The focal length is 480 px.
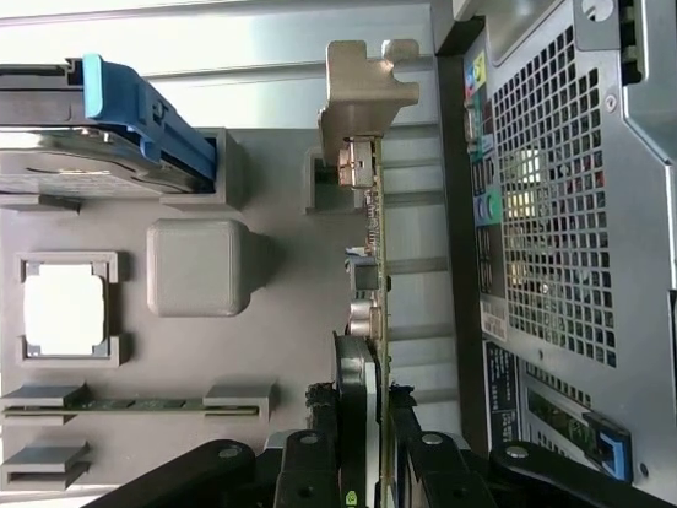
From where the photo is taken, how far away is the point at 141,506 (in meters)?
0.082

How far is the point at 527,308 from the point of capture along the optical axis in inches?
8.24

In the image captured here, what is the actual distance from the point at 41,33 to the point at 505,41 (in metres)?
0.262

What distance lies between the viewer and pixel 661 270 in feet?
0.406

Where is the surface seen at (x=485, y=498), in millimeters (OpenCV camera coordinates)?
(25, 42, 82)

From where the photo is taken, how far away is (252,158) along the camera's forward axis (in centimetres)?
27.9

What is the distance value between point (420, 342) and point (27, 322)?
0.727 ft

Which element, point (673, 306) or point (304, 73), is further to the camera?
point (304, 73)

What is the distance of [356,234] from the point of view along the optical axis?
28.2cm

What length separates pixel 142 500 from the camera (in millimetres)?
83

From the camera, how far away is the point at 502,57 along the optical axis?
0.220 meters

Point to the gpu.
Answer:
(374, 249)

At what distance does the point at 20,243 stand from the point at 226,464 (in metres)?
0.246

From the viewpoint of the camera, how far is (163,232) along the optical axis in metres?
0.140

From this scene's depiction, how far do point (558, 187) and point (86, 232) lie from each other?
0.247 m

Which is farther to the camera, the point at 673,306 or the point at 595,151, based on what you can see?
the point at 595,151

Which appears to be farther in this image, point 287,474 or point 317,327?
point 317,327

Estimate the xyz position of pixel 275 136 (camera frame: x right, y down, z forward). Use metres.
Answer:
(-0.037, -0.068, 0.280)
